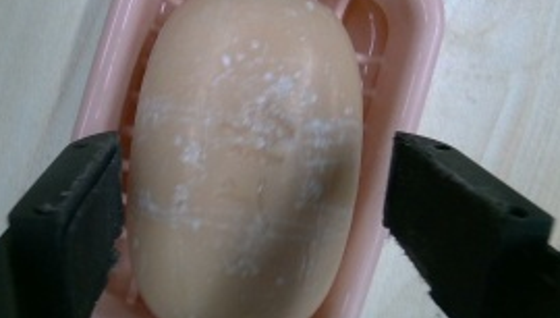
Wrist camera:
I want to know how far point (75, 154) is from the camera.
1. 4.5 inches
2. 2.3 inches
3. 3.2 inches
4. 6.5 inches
3. 3.2 inches
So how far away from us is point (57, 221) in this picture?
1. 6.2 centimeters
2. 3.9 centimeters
1. 6.2 centimeters
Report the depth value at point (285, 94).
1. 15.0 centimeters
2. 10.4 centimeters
2. 10.4 centimeters
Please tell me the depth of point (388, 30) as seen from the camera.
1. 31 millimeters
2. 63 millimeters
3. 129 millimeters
3. 129 millimeters
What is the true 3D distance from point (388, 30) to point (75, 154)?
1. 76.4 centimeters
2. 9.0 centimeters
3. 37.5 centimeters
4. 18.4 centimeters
2. 9.0 centimeters
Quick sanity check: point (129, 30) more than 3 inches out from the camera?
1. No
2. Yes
2. Yes
